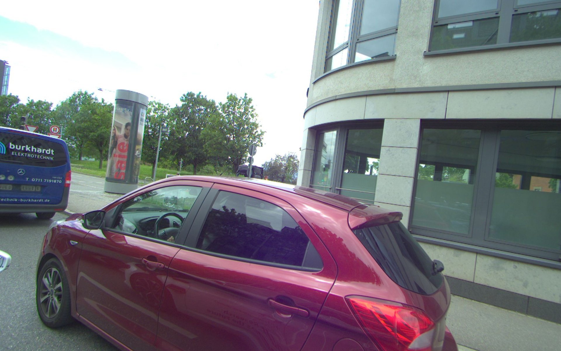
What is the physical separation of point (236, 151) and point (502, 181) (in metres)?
30.1

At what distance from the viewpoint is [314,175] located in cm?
718

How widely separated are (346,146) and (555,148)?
4.87m

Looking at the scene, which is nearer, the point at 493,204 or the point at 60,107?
the point at 493,204

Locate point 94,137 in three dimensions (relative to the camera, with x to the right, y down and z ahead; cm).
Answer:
(-2547, -605, 3920)

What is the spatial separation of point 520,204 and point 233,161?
31.7 meters

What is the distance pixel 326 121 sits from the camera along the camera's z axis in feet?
20.9

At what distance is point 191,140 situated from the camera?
130 feet

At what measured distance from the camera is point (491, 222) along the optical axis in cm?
463

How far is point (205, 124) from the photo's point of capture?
40136 millimetres

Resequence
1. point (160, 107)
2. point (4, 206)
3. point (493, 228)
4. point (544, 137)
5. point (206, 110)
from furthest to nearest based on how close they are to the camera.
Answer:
1. point (206, 110)
2. point (160, 107)
3. point (544, 137)
4. point (4, 206)
5. point (493, 228)

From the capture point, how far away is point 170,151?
146 feet

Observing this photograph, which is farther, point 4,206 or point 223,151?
point 223,151

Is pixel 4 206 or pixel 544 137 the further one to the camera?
pixel 544 137

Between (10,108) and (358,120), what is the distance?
65.1 metres

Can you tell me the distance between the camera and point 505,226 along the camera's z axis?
454 centimetres

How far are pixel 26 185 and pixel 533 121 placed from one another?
8.84m

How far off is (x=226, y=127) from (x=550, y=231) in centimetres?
3099

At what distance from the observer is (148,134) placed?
37.4 meters

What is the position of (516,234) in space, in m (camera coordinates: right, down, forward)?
(3.64, 0.76, 4.47)

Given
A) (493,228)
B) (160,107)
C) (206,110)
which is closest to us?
(493,228)

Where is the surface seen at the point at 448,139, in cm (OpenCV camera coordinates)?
(405, -103, 702)

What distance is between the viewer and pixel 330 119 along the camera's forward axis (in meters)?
6.26
